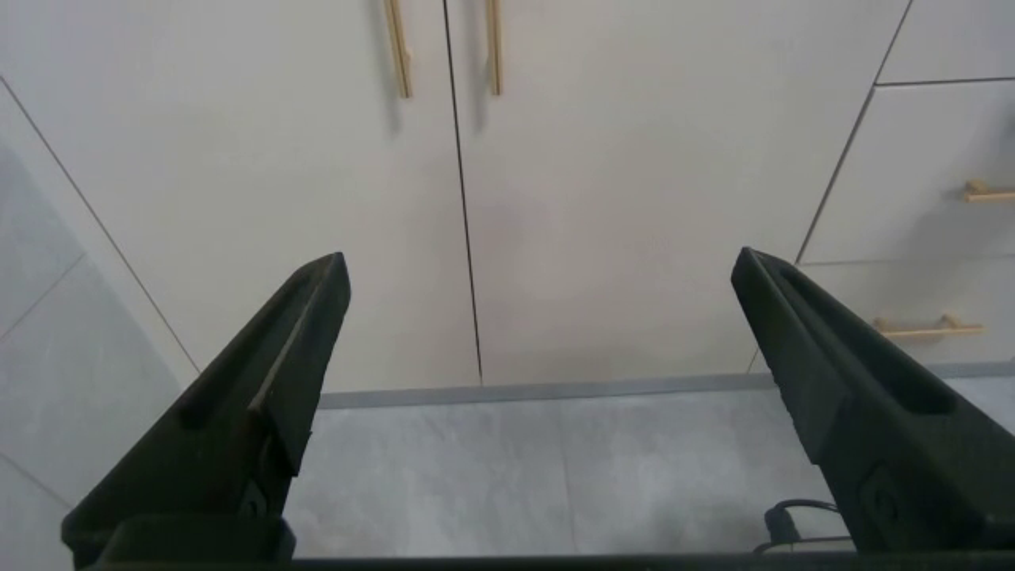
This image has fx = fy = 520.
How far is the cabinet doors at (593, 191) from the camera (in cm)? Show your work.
Physical span: about 40.1 cm
Edges: (468, 191), (822, 191)
Span in the image = 822 - 468 = 354 px
Distance = focal length * physical span / span in the image = 520 * 40.1 / 354 = 58.9 cm
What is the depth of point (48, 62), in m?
0.482
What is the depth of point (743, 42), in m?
0.475
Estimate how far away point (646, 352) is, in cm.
77.4
